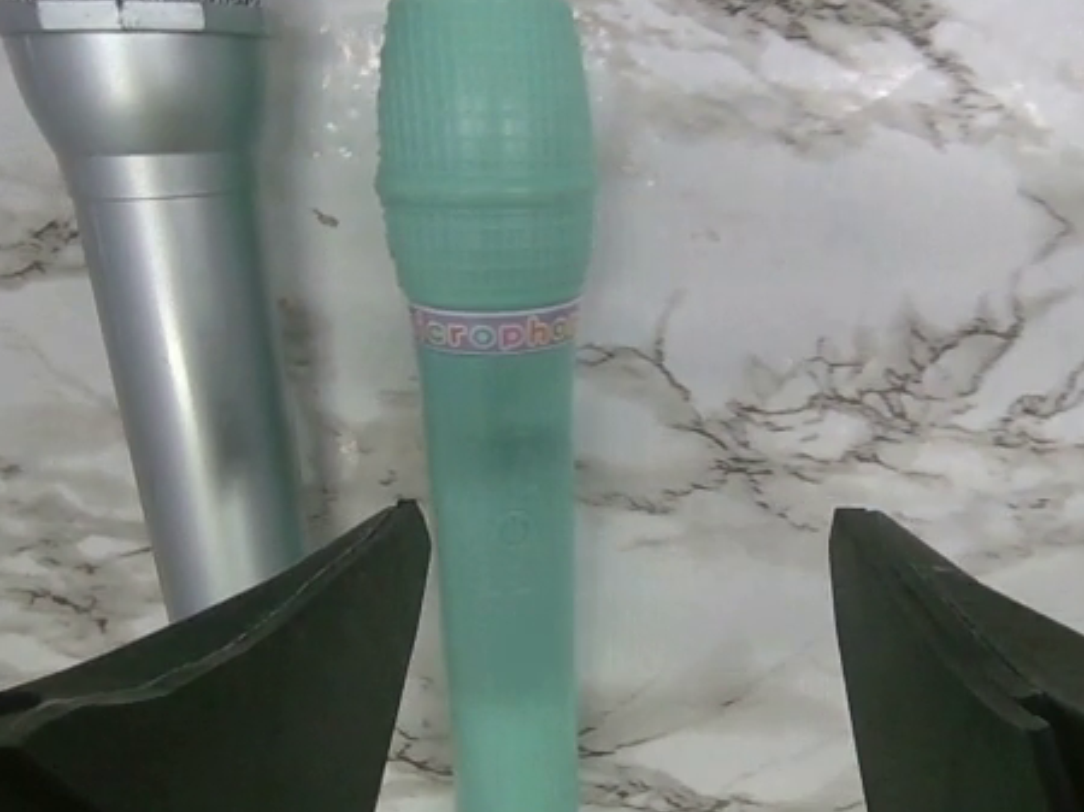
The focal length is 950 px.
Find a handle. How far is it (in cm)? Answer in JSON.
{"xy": [495, 413], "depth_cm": 19.8}
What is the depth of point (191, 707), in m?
0.077
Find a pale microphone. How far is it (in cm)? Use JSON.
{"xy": [126, 15], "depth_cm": 16.0}
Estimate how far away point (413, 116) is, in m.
0.176
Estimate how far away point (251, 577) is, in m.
0.208
